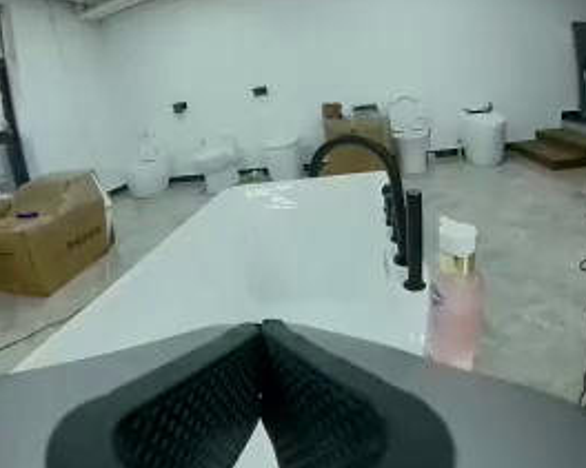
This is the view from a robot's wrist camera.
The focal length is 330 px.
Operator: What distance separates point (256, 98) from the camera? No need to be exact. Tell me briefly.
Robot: Approximately 369 cm.
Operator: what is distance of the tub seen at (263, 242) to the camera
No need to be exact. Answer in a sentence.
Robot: It's roughly 147 cm from the lens.
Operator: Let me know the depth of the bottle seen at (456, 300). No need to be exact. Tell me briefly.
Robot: Around 34 cm.
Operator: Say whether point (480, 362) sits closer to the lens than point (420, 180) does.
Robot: Yep.
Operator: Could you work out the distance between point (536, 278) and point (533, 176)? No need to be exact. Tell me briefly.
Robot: roughly 157 cm
